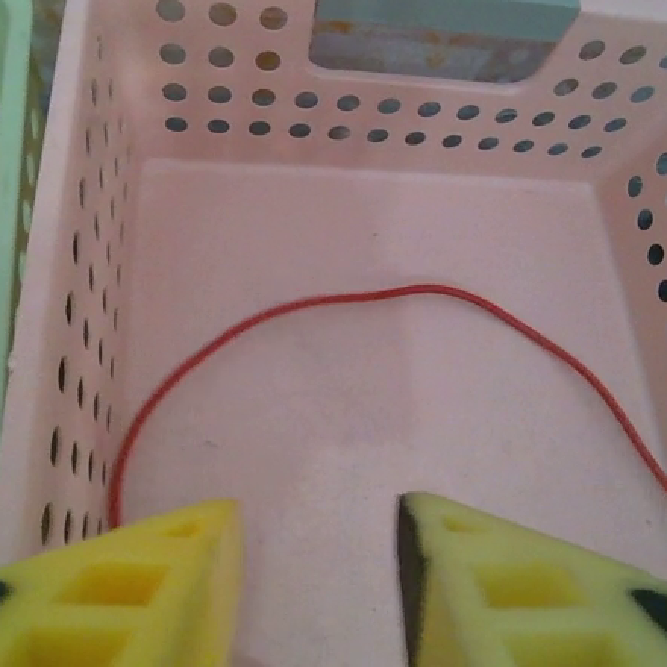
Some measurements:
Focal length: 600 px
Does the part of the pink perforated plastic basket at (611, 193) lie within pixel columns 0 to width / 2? no
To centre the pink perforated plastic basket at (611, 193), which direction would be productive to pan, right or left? right
